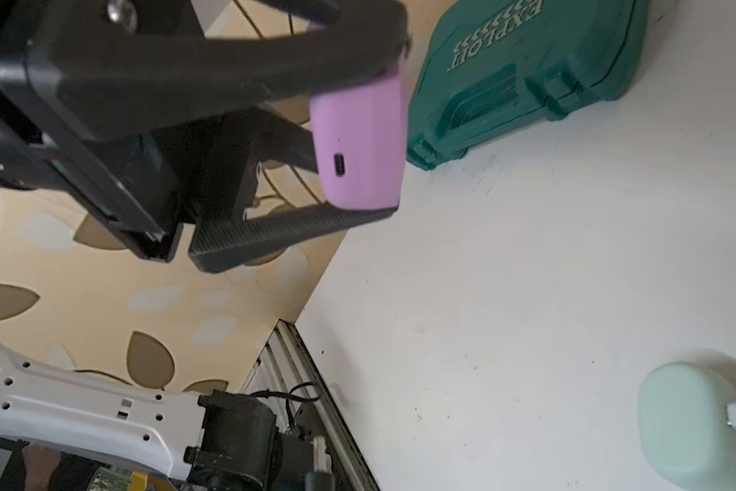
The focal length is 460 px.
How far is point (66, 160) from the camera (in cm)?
12.1
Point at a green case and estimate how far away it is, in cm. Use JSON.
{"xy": [537, 44], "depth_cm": 38.5}
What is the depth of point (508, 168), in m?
0.431
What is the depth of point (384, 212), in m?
0.149
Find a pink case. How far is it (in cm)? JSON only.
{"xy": [359, 118], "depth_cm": 12.1}
